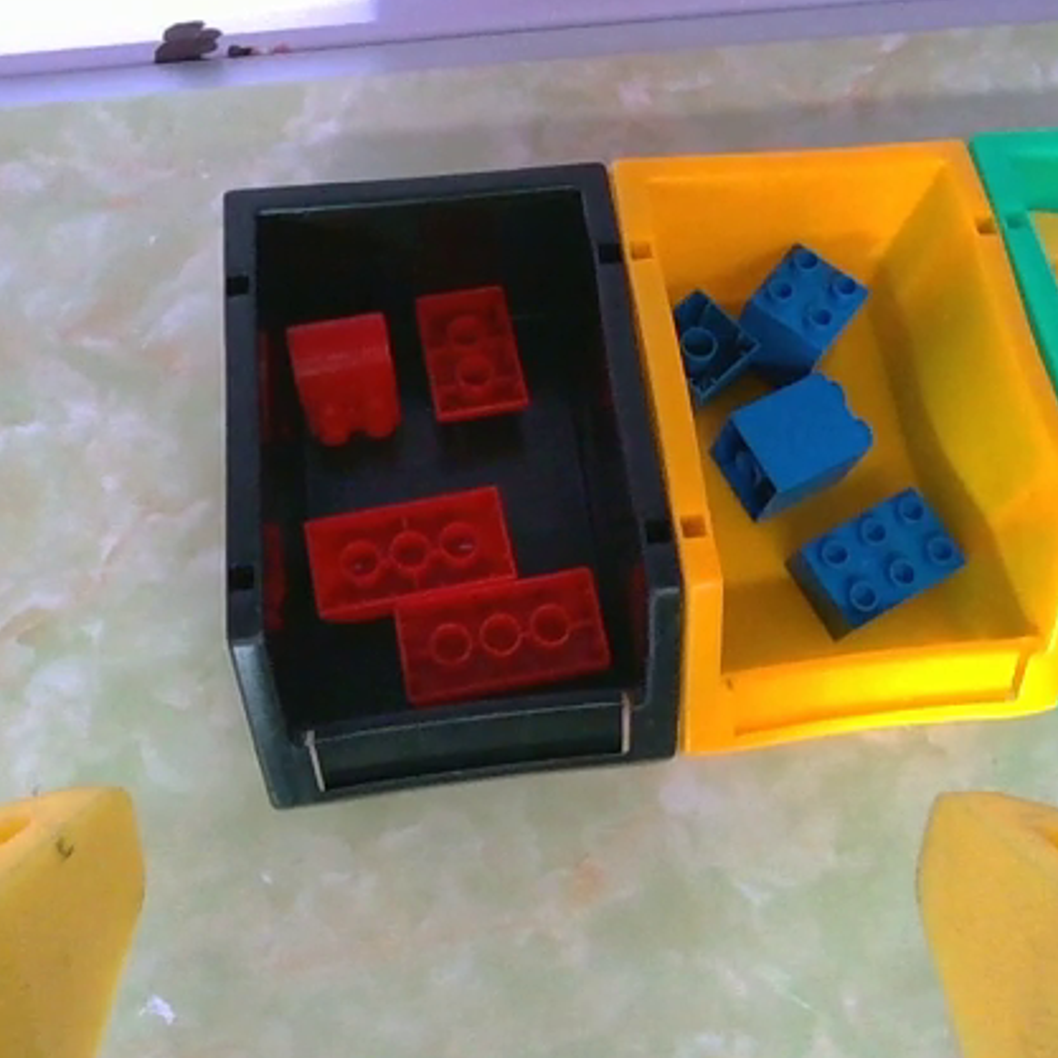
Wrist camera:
The blue lego at pixel (891, 554) width?
0.030 m wide.
Straight-line distance, the red lego at pixel (498, 638) to the blue lego at pixel (891, 554)?
That's roughly 0.134 m.
What does the blue lego at pixel (891, 554) measure lengthwise?
It's about 0.051 m long.
For this image, determine the depth of the red lego at pixel (498, 638).
Somewhere near 0.315 m.
